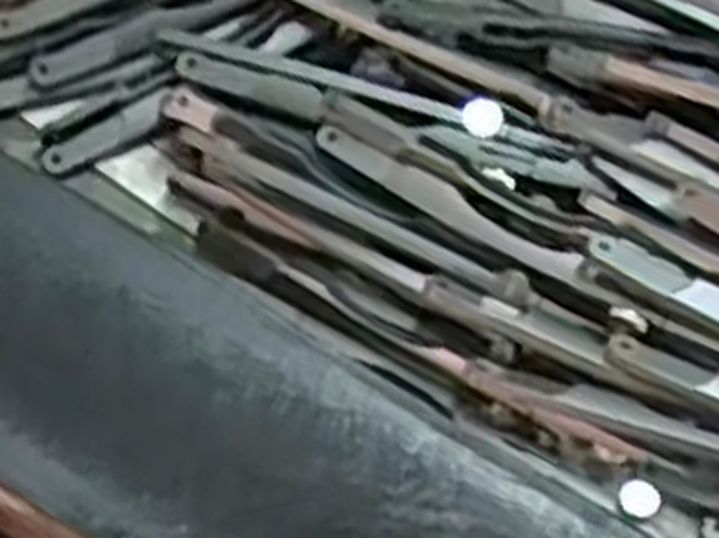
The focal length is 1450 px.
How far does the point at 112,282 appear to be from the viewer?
29.2 centimetres

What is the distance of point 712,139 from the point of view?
288 millimetres

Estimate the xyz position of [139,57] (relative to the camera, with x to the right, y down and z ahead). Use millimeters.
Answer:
(-49, -47, 323)

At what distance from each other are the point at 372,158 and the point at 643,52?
0.192 feet

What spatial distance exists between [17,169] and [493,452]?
119 mm

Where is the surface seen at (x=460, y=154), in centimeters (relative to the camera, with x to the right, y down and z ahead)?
(2.0, -2.3, 29.8)

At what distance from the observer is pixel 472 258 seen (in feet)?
0.942

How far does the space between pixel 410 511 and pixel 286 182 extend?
7.4 centimetres

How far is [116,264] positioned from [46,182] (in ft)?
0.099

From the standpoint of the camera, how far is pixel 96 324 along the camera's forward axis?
0.285 metres

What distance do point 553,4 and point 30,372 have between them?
134 millimetres

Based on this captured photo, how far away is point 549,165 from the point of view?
29.8 centimetres

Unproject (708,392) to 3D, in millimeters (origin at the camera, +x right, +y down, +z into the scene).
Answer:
(64, 23, 272)

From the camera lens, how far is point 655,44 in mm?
305

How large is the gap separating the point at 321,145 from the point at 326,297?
0.102ft

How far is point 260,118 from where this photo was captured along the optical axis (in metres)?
0.305

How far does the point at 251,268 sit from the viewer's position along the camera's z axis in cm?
30.2

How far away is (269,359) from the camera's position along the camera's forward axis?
11.21 inches
